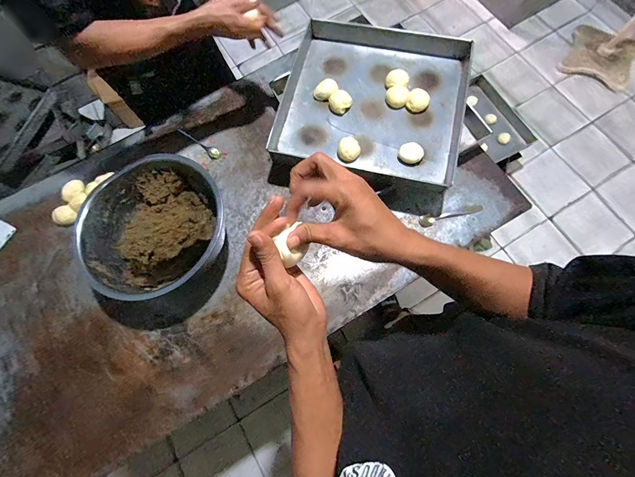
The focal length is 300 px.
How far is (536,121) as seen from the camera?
1.632 m

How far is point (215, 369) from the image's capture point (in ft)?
2.349

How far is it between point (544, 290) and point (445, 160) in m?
0.500

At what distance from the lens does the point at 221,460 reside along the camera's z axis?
1.255 m

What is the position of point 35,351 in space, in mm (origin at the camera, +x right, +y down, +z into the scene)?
(-703, 280, 749)

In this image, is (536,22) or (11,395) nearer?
(11,395)

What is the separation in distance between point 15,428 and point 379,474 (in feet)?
3.038

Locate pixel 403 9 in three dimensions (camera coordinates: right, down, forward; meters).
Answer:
(0.569, -1.524, 1.996)

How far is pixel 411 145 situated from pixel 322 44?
0.423m

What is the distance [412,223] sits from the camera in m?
0.795

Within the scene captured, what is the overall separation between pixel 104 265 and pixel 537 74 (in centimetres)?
238.2

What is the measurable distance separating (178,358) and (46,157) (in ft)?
4.476

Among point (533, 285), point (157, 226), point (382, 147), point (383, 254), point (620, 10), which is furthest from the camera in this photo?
point (620, 10)

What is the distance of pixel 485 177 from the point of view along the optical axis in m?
0.819

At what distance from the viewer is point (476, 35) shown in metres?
1.954

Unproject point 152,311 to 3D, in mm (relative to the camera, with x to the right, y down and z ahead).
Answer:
(-414, 182, 752)

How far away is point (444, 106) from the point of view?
2.654ft

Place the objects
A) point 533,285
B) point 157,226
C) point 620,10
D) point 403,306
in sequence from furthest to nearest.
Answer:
point 620,10 → point 403,306 → point 157,226 → point 533,285

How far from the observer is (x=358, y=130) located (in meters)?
0.810

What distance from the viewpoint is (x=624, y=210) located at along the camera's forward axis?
147.8 cm

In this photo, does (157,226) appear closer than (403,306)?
Yes

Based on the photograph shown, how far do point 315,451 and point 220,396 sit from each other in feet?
1.551
